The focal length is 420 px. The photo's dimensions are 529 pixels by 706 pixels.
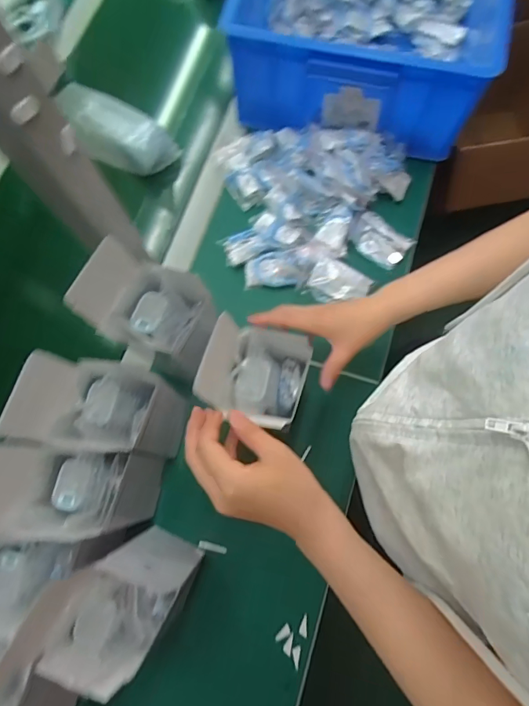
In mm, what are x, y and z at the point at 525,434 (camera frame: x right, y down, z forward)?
(123, 38, 201)

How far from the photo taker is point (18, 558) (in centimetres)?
37.8

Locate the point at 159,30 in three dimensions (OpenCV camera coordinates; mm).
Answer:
(-214, -658, 837)

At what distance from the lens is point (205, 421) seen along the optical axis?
0.349m

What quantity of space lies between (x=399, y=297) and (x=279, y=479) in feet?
0.760

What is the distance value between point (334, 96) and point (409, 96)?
0.097m

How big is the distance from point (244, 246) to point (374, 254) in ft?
0.610

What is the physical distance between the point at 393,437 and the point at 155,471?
12.08 inches

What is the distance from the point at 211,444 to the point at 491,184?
127.4 centimetres

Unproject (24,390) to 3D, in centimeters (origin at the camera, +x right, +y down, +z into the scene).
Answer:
(-20.5, 3.1, 36.2)

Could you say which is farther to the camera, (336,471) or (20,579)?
(336,471)

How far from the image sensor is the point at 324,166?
0.567 m

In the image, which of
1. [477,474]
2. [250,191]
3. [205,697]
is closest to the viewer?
[477,474]

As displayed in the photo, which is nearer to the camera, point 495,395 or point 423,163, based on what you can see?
point 495,395

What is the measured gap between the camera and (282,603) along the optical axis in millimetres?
510

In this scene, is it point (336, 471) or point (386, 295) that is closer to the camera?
point (386, 295)

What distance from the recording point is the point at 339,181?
56.8cm

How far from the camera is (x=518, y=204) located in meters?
1.296

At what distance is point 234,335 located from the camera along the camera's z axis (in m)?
0.380

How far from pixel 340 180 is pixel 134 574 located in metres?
0.512

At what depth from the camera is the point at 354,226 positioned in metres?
0.596

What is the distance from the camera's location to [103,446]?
0.377 meters

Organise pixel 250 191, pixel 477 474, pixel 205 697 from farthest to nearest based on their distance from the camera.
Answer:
pixel 250 191 > pixel 205 697 > pixel 477 474
